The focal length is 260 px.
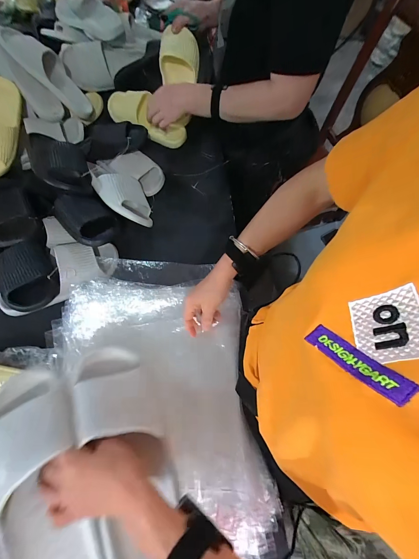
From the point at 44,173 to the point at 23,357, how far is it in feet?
1.24

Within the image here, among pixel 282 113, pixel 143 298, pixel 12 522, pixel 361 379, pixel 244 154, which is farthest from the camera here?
pixel 244 154

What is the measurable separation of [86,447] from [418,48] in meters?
1.38

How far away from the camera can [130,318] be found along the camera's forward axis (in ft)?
1.61

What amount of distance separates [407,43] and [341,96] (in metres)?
0.26

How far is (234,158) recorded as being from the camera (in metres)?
0.75

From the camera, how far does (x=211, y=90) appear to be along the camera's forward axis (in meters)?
0.60

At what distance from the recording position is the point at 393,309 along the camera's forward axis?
6.53 inches

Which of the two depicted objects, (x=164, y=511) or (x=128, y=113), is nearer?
(x=164, y=511)

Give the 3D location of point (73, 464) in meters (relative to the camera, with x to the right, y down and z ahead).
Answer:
(-0.144, 0.194, 0.259)

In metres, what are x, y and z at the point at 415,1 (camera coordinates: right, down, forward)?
(0.617, -0.843, 0.873)

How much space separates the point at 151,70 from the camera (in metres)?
0.87

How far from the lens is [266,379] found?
0.30 meters

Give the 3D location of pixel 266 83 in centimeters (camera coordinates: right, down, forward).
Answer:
(10.8, -39.6, 55.2)

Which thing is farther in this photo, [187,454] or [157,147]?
[157,147]

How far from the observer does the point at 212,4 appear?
2.271 ft

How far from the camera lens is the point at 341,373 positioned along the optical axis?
0.545ft

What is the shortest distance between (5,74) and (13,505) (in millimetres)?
982

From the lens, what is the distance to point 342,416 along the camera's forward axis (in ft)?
0.53

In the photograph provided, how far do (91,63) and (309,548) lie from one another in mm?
1360

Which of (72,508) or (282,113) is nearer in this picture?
(72,508)

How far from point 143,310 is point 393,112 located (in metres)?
0.44

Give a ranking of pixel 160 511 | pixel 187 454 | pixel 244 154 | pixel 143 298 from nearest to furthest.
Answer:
pixel 160 511 → pixel 187 454 → pixel 143 298 → pixel 244 154
